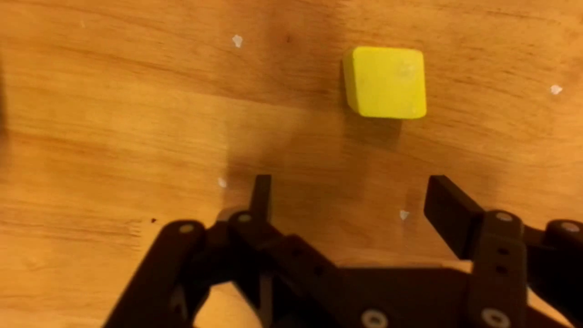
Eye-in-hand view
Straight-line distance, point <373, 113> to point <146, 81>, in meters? approximately 0.122 meters
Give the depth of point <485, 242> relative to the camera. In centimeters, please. approximately 10.0 centimeters
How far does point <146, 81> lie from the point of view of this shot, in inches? approximately 7.1 inches
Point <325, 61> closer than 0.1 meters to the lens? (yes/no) no
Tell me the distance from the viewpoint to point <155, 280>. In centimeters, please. approximately 8.7 centimeters
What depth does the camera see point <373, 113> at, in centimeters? approximately 15.9 centimeters
